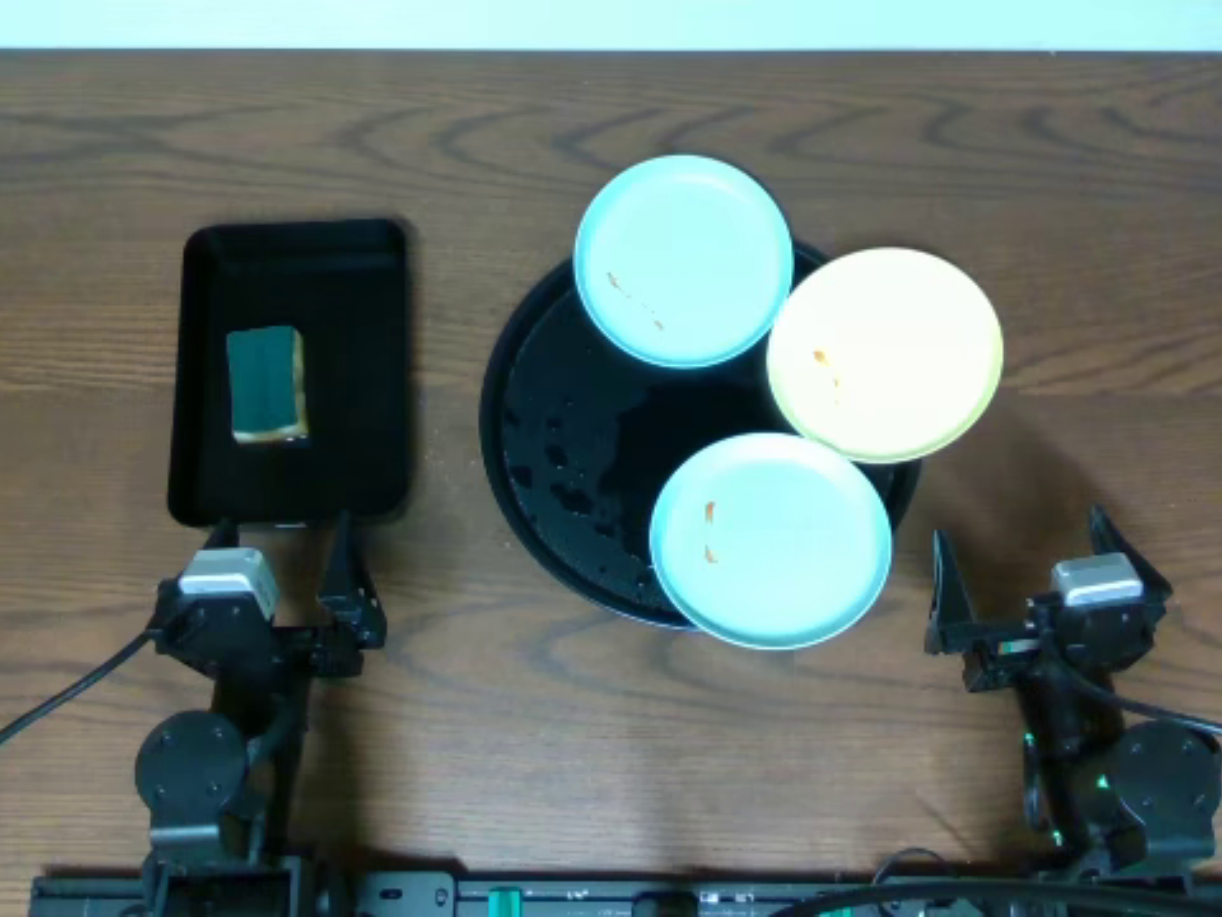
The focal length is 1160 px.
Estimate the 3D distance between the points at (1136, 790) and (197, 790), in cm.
47.3
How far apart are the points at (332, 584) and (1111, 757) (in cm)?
44.1
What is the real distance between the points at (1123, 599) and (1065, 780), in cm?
12.8
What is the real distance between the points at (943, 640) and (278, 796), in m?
0.40
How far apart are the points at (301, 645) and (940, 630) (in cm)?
38.2
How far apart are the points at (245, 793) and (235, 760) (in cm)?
2.2
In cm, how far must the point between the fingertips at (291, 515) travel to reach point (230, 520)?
4.0
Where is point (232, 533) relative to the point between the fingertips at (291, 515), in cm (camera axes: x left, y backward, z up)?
3.9, -0.4, -1.2
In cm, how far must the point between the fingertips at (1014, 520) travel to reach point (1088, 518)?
4.8
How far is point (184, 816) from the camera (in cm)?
57.7
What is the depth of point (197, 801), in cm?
58.0
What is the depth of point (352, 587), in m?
0.70
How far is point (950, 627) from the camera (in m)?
0.70
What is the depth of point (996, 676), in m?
0.72
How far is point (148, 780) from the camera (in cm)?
58.5
